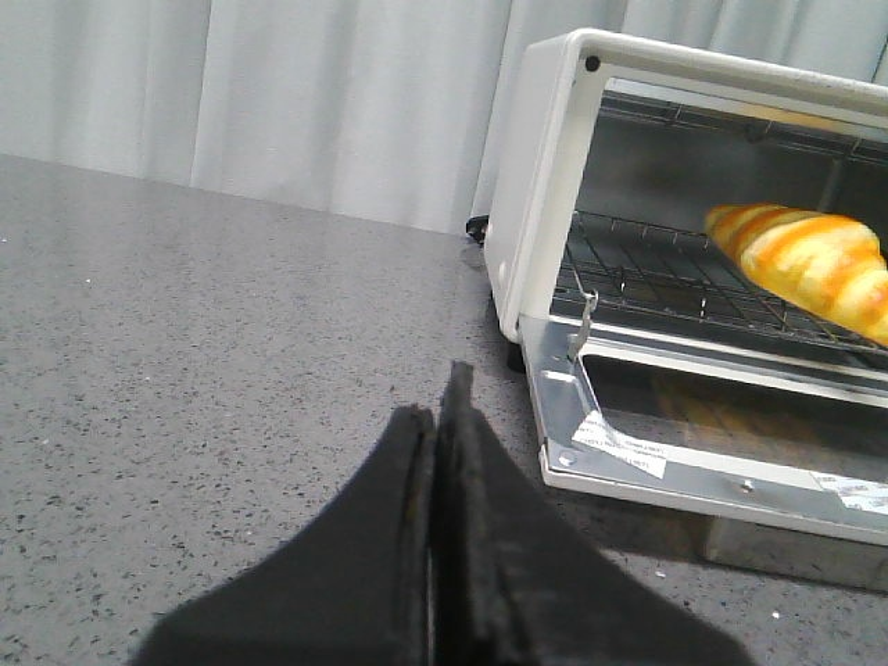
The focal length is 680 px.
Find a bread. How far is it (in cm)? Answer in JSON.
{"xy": [819, 260], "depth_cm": 38.0}
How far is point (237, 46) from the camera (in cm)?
70.4
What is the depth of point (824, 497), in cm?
28.2
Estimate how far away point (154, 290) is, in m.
0.455
